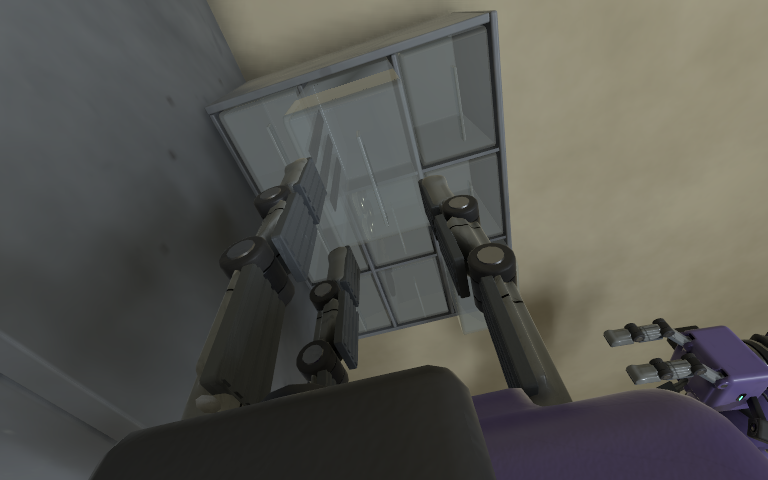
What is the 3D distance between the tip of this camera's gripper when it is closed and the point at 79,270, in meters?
0.16

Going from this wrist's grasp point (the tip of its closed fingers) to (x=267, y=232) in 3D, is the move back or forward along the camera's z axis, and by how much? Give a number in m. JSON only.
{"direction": "back", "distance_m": 0.049}

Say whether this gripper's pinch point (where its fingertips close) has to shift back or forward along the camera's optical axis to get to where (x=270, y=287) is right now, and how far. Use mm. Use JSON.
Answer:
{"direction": "back", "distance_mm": 60}

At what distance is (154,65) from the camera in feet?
0.90

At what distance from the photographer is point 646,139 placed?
551 millimetres

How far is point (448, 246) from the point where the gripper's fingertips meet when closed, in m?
0.05

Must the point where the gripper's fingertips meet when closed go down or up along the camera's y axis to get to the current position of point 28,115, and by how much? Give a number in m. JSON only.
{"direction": "up", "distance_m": 0.059}

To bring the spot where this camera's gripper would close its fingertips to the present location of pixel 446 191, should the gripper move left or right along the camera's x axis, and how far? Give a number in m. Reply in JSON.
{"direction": "right", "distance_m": 0.029}

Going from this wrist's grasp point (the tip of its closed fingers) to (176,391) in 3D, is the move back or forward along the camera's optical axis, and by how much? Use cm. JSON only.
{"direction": "forward", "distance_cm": 5.6}

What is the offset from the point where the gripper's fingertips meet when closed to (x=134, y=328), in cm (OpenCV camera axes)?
(-14.9, 5.8, 3.9)

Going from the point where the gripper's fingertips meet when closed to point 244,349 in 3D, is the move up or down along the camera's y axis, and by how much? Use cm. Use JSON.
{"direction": "down", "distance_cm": 3.0}

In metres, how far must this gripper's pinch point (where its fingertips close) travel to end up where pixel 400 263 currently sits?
0.31

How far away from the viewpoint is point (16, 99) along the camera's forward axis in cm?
16.4

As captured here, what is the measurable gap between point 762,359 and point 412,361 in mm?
633

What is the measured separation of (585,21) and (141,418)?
0.64m

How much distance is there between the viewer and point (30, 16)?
18.2 cm

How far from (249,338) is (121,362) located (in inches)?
6.37

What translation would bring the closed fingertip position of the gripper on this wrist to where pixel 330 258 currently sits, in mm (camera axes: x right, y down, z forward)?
(-28, 15, 22)

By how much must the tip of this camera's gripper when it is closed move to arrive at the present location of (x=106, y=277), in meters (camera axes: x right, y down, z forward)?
(-0.158, 0.026, 0.031)

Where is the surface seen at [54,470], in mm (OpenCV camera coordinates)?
(-208, 145, 204)
